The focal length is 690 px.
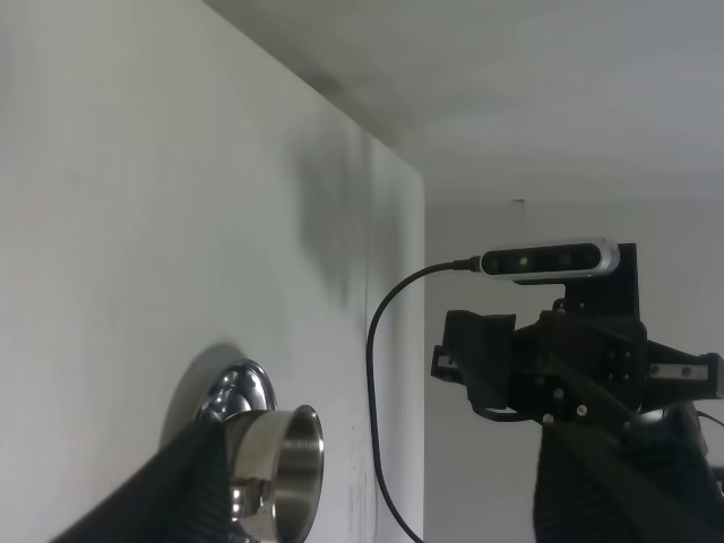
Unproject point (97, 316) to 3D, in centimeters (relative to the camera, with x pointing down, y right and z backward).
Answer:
(1.8, -9.8, -25.8)

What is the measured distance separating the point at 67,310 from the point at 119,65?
3.96 inches

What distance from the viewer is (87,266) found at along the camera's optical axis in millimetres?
253

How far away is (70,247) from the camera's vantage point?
24.5cm

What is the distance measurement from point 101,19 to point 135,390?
0.145 meters

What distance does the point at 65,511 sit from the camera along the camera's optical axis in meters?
0.237

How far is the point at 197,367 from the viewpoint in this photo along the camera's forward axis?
0.331m

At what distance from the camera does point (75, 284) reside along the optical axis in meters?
0.247

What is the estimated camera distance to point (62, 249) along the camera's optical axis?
0.241 metres

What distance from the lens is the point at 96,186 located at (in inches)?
10.17

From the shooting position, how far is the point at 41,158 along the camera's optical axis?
0.760 ft

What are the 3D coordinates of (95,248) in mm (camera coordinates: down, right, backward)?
(-7, -98, -257)

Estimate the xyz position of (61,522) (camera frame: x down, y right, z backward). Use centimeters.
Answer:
(8.6, -10.2, -23.6)

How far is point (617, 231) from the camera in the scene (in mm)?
993
